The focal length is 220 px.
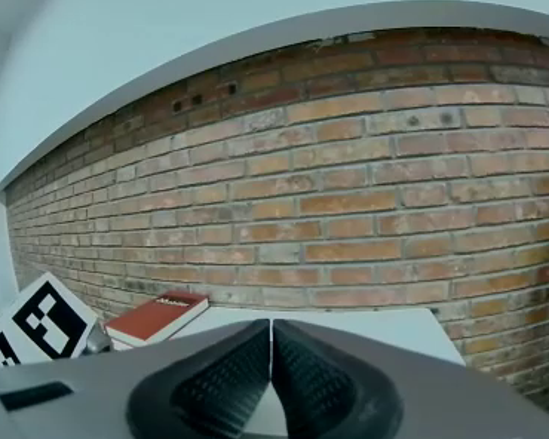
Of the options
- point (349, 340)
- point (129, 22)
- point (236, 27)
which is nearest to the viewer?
point (349, 340)

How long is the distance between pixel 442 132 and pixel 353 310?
1.528ft

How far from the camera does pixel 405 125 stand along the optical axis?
43.2cm

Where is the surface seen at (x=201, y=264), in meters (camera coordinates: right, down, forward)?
(-0.211, 0.132, 0.627)

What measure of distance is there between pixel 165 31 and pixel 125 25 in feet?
0.720

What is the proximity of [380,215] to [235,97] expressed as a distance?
473mm

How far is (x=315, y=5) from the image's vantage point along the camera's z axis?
328 millimetres

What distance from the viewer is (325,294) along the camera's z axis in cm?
53.2

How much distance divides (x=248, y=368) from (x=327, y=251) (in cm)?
45.0

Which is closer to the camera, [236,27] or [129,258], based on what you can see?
[236,27]

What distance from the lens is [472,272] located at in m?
0.421

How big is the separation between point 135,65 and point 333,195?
624mm

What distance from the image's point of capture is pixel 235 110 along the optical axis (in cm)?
54.5

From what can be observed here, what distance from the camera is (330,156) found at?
0.492m

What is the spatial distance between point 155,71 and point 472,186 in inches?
32.22

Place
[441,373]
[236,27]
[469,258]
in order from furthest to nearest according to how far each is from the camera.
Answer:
[469,258]
[236,27]
[441,373]

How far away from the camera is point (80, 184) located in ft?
2.569

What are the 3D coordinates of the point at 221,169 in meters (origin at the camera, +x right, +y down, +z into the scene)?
(-0.140, -0.130, 0.575)

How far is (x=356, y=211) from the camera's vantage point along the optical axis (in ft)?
1.608

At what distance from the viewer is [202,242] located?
0.617 meters

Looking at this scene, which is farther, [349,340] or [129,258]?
[129,258]

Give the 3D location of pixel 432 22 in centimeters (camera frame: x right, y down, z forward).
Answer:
(35.5, -43.2, 32.8)

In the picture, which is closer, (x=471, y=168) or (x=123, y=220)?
(x=471, y=168)
